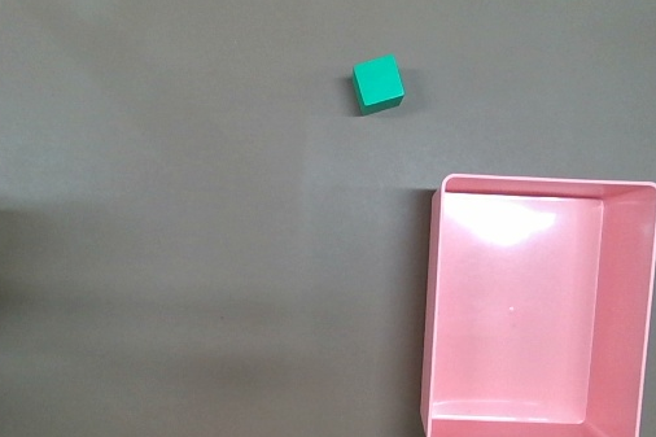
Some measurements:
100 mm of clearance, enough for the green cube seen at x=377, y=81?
yep
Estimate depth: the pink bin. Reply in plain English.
The estimated depth of the pink bin from the camera is 646 mm.
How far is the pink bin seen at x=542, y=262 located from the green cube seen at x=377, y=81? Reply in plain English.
Measured in 3D, the distance from the pink bin seen at x=542, y=262 to the green cube seen at x=377, y=81 is 309 mm.
